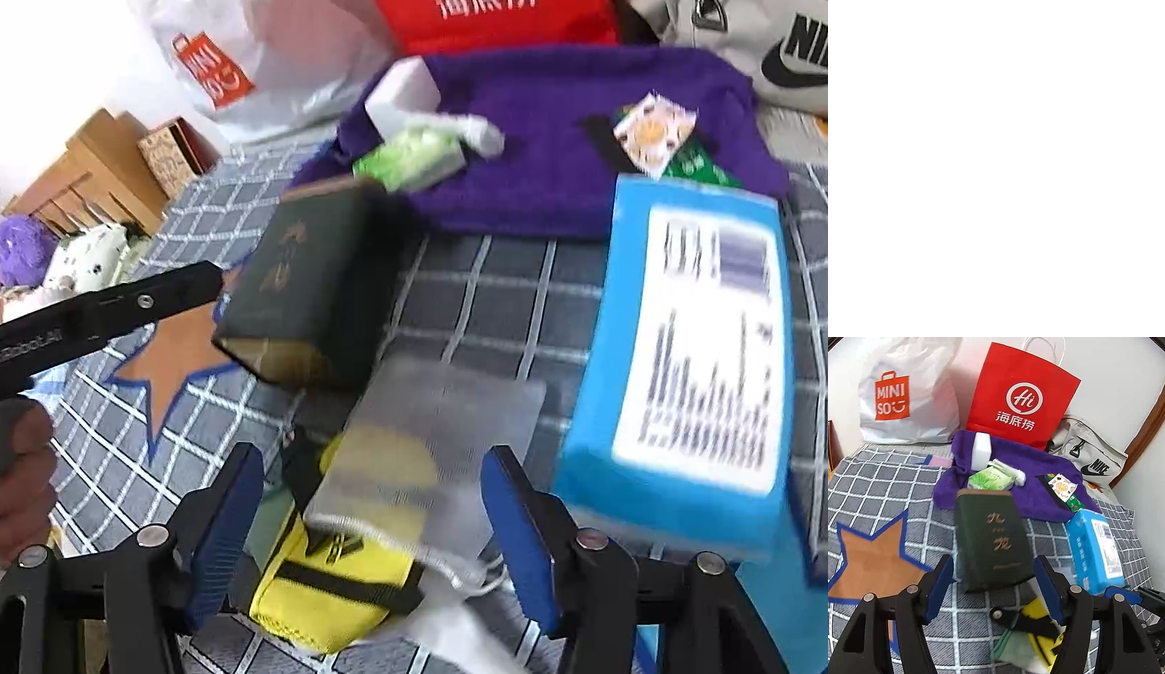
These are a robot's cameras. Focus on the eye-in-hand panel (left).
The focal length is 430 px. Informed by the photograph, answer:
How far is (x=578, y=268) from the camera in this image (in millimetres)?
238

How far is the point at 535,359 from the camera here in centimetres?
22.1

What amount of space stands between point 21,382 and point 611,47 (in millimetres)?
447

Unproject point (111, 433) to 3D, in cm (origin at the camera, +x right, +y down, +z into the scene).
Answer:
(-26.4, 8.6, 30.8)

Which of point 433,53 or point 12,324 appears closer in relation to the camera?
point 12,324

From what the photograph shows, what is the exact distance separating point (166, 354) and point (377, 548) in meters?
0.272

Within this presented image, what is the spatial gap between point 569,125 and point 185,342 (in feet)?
1.190

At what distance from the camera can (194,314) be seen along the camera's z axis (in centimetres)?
34.4

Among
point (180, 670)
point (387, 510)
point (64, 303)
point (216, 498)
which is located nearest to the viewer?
point (180, 670)

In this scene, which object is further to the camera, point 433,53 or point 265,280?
point 433,53

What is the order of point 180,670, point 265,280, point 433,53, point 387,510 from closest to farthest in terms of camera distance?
point 180,670
point 387,510
point 265,280
point 433,53

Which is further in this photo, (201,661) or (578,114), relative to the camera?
(578,114)

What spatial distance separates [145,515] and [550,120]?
0.436 m

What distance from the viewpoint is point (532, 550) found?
3.09 inches

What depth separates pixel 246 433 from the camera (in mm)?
259

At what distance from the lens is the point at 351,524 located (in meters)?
0.167

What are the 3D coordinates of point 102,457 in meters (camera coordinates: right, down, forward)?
(-0.269, 0.106, 0.296)

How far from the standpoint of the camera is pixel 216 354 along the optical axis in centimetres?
30.7

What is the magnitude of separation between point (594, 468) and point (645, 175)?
0.215m

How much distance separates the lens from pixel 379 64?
40.9 centimetres

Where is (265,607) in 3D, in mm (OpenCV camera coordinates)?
(-59, 113, 147)

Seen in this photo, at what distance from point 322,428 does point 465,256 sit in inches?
5.41

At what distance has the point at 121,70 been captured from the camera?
60.4 centimetres
